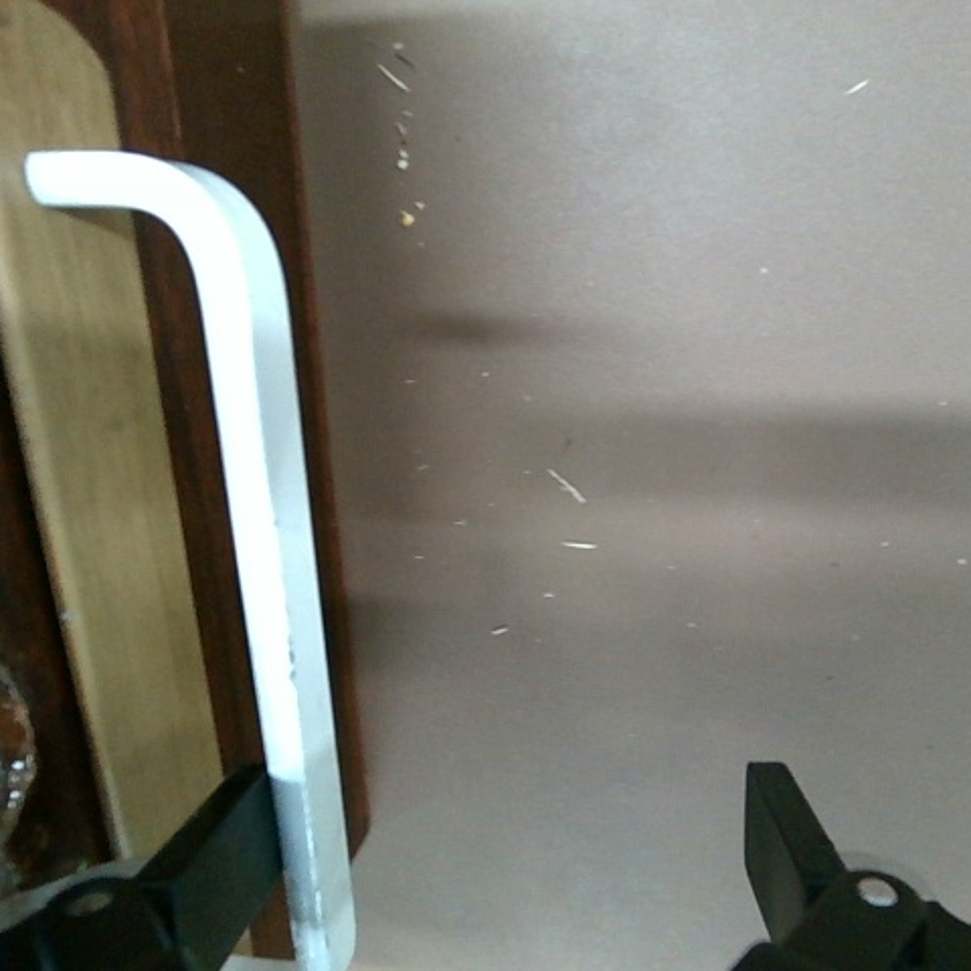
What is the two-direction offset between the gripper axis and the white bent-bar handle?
4.3 centimetres left, 10.6 centimetres up
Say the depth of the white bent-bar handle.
12.0 centimetres
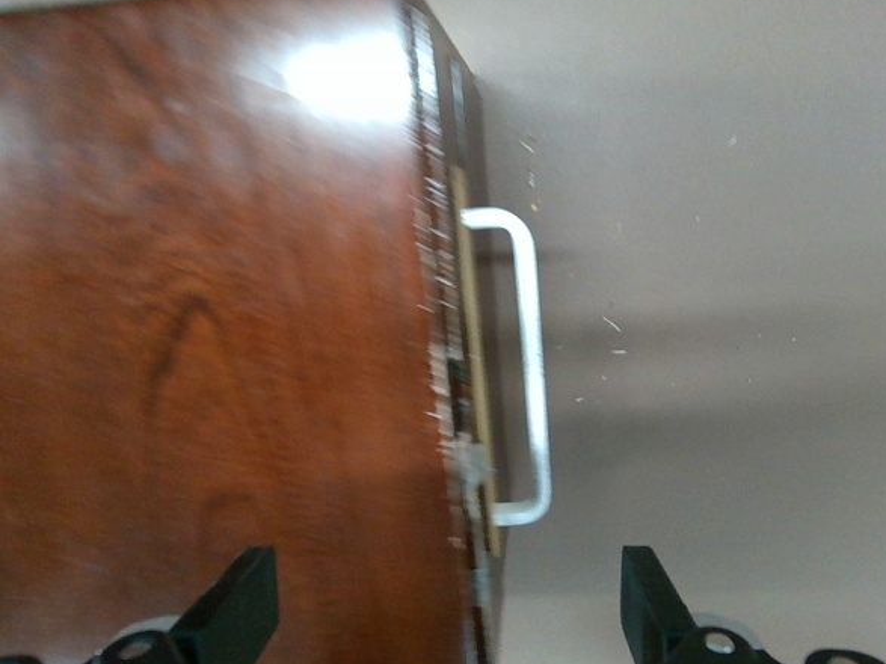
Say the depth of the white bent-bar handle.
34.3 centimetres
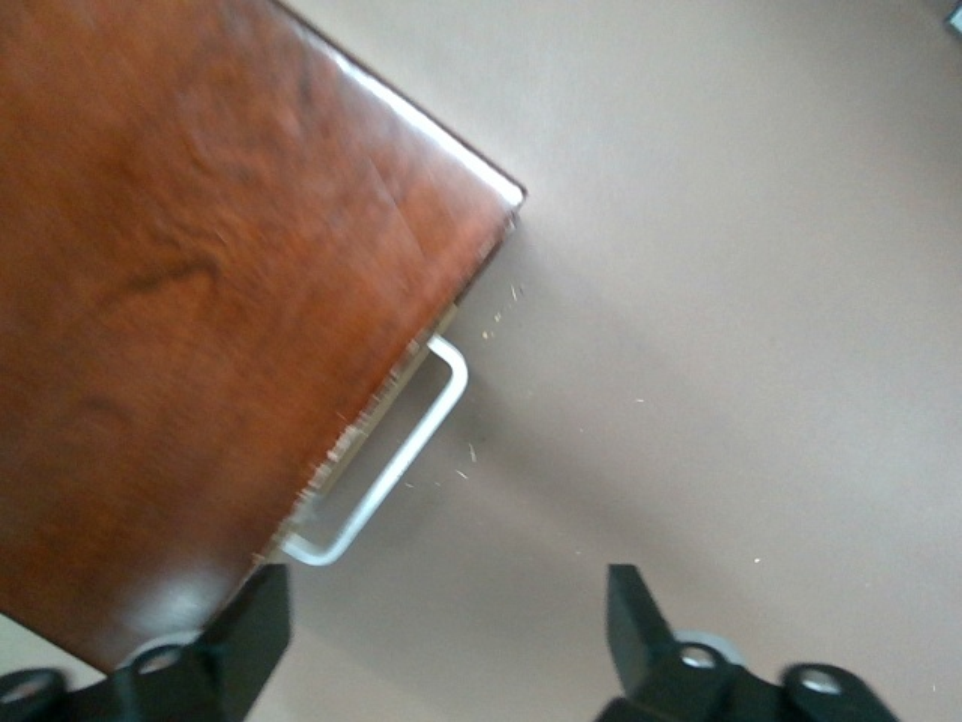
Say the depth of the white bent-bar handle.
39.0 centimetres
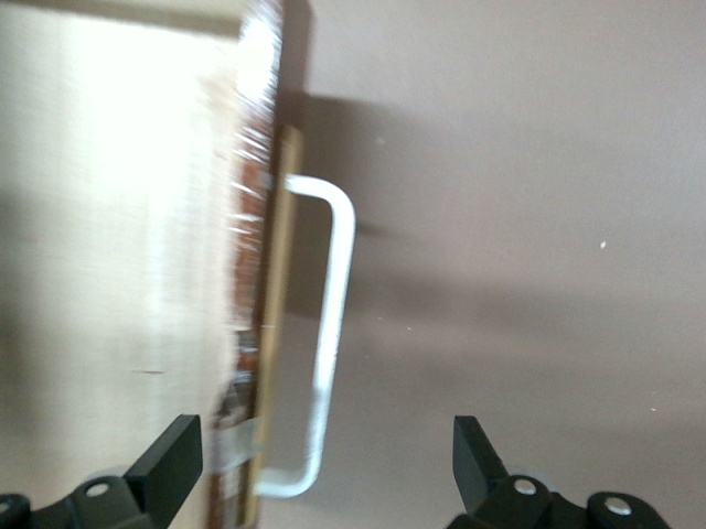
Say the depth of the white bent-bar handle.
22.5 centimetres
